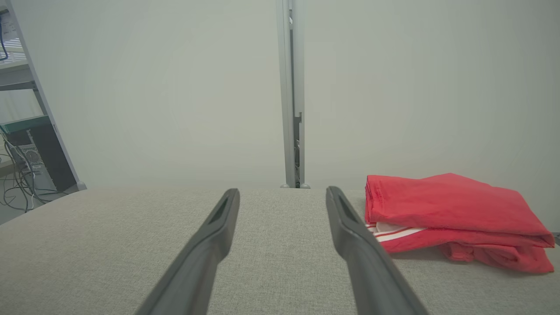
Pick the farther one: point [326, 31] or the garment seen at [438, 205]. Answer in a sentence.
Of the pair point [326, 31] and the garment seen at [438, 205], the one farther out is point [326, 31].
What's the distance from my viewpoint to point [167, 72]? Answer in a sentence.
In this image, the depth of point [167, 72] is roughly 72.9 cm.
How far away does point [306, 113] sit from the point where this was shot? Tell me briefly.
The camera sees point [306, 113] at a depth of 70.9 cm.
Which of these two is further from the camera: point [317, 216], point [178, 147]? Answer in a sentence.
Comparing point [317, 216] with point [178, 147], the object at greater depth is point [178, 147].
How far would I have to move to get from point [274, 162] to the garment seen at [438, 205] in a straight line? Answer in a sentence.
Taking depth into account, point [274, 162] and the garment seen at [438, 205] are 55.7 cm apart.
What's the depth of point [166, 143] in this frame? Tell me briefly.
Measured from the camera, point [166, 143] is 81.8 cm away.
Point [274, 162] — depth? Answer in a sentence.
The estimated depth of point [274, 162] from the camera is 78.0 cm.
